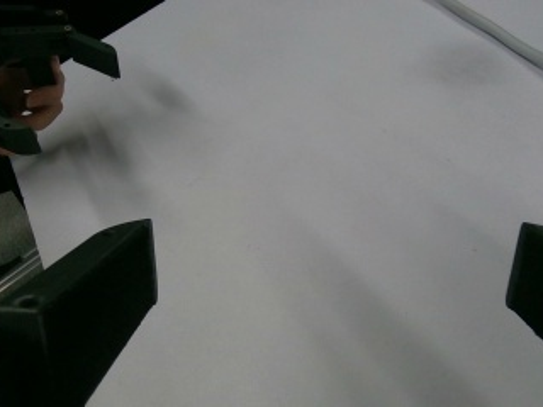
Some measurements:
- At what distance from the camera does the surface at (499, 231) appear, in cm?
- Approximately 19.5cm.
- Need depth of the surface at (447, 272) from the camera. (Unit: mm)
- The depth is 193mm.
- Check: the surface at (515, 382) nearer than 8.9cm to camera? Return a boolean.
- false
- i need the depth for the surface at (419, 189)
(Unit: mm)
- Estimated at 226mm.
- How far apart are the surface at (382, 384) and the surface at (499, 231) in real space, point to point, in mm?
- Estimated: 104mm.
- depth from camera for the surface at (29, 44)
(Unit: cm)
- Roughly 28.8cm.
